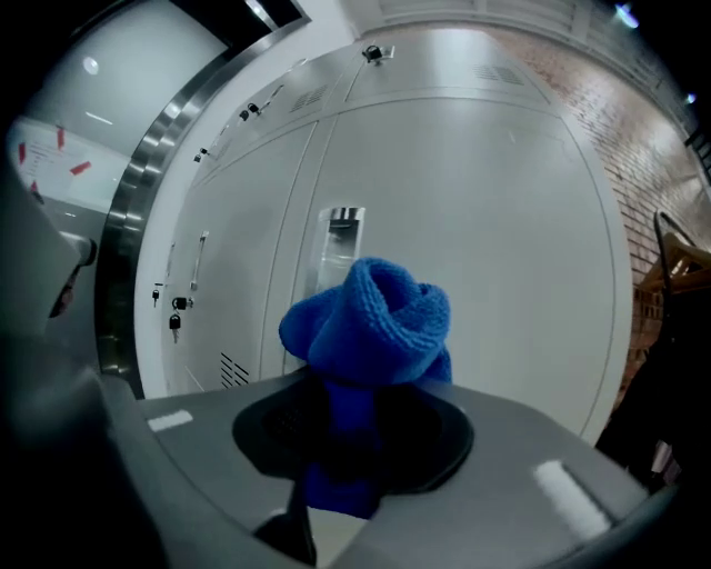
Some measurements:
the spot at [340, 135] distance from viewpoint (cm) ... 14.6
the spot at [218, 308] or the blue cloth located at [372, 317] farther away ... spot at [218, 308]
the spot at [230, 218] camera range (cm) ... 20.3
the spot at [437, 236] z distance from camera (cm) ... 10.1
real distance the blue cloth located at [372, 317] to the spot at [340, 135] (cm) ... 19.7
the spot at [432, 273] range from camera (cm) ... 10.0
